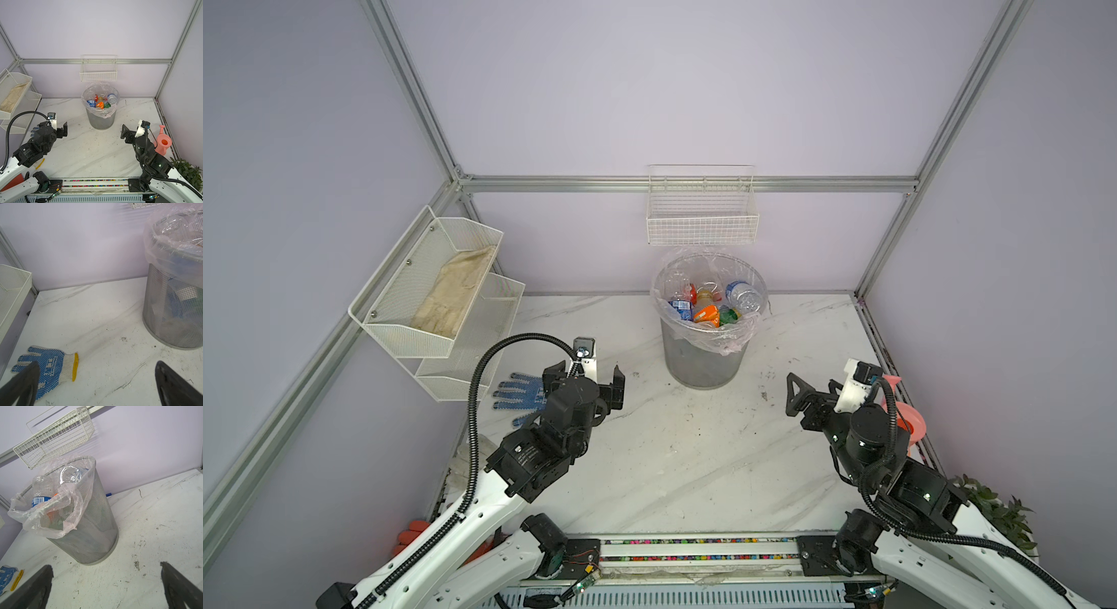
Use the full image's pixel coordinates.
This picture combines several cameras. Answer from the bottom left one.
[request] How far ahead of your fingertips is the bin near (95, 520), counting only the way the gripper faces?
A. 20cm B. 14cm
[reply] A
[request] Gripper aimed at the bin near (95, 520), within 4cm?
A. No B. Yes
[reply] A
